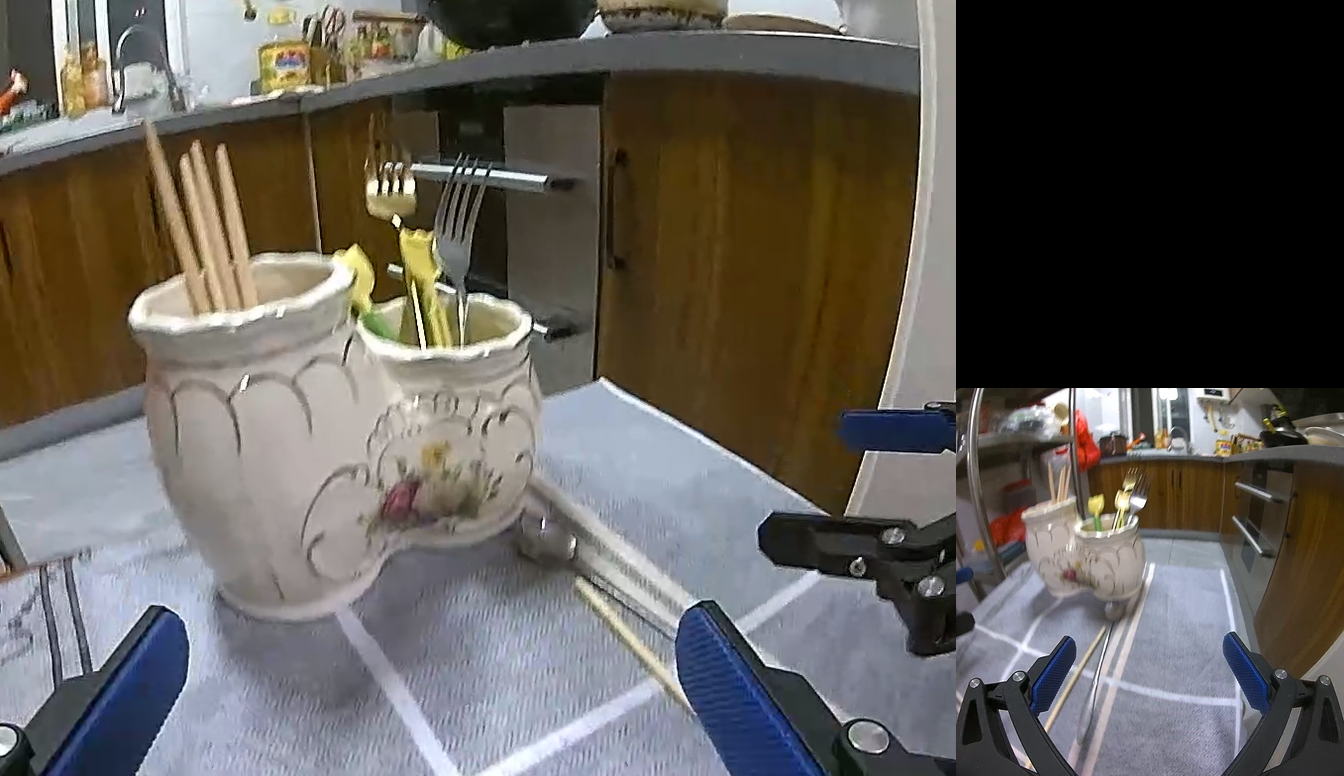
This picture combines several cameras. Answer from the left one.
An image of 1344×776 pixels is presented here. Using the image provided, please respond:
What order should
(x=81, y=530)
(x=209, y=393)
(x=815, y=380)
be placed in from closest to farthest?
(x=209, y=393)
(x=815, y=380)
(x=81, y=530)

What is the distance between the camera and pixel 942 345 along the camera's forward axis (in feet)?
1.126

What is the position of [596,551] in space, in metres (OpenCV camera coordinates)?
(0.056, 0.075, 0.274)

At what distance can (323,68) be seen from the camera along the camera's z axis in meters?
1.746

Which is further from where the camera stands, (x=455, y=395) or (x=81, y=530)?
(x=81, y=530)

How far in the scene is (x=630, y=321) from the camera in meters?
0.756

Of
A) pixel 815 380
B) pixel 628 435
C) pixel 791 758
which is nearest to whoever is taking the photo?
pixel 791 758

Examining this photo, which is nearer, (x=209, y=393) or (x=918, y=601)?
(x=918, y=601)

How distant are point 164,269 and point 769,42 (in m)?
1.431

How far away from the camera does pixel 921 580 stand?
117 millimetres

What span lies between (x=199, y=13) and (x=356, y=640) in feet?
7.125

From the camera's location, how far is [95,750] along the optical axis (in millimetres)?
63

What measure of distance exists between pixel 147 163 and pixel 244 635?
144.5 cm

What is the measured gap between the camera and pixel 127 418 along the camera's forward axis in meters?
1.467

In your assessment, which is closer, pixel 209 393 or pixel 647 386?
pixel 209 393

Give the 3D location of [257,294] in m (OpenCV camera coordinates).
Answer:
(-0.091, -0.040, 0.241)

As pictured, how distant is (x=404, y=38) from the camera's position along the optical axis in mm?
1723

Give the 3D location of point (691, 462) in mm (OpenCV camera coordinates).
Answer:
(126, 41, 341)

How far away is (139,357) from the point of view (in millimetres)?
1441

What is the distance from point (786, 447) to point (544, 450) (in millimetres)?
380

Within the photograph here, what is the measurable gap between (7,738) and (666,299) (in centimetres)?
72.0

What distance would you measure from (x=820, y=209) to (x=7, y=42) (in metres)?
2.318

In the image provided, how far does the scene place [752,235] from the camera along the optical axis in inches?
22.56
